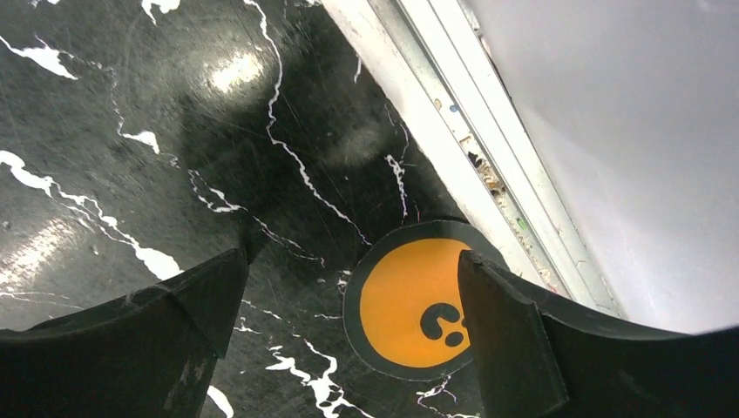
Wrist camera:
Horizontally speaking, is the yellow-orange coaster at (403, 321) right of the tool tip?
yes

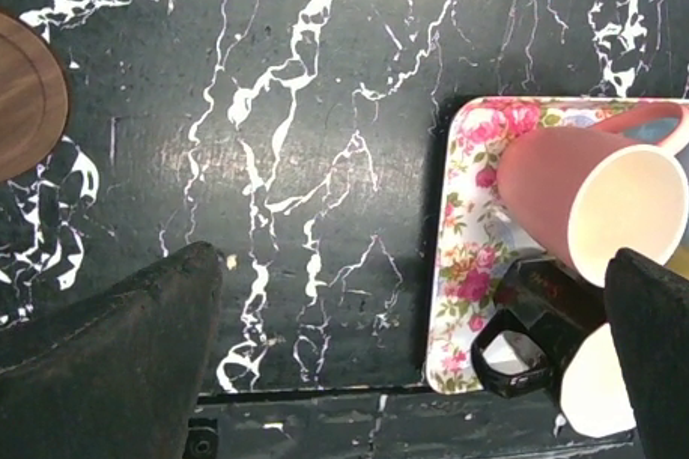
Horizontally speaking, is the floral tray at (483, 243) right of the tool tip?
yes

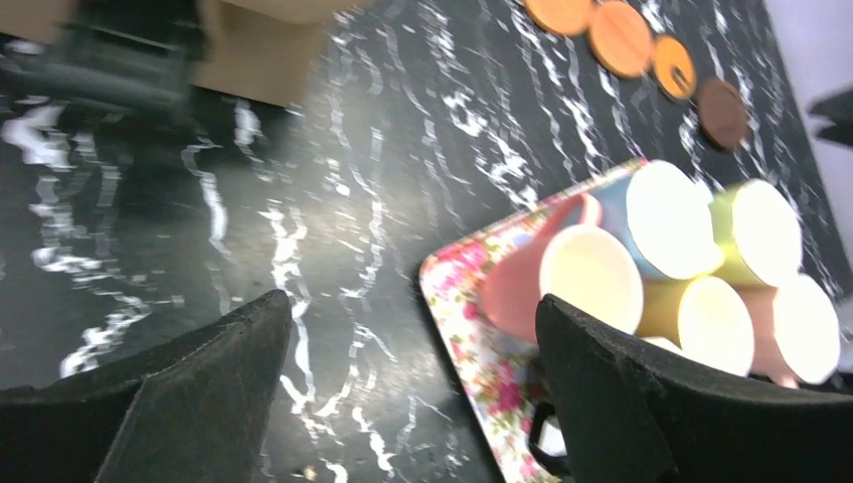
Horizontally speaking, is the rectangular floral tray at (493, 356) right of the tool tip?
yes

